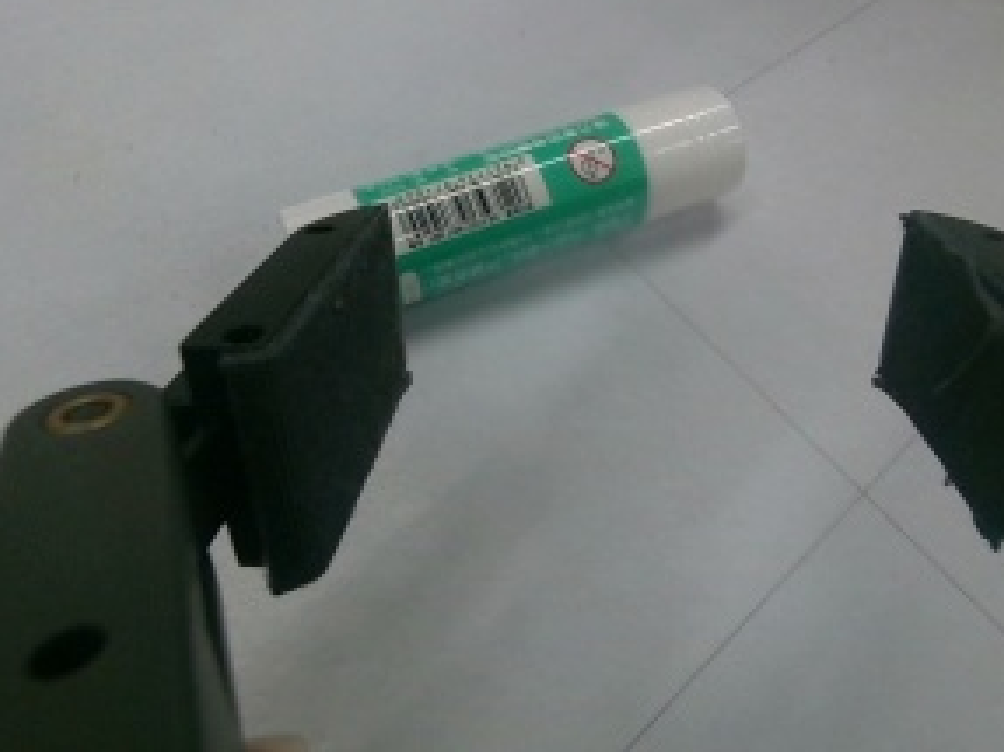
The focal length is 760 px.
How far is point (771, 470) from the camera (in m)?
0.15
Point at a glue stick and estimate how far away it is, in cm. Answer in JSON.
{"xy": [554, 190], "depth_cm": 15.1}
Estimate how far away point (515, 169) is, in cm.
14.9
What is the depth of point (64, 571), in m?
0.06
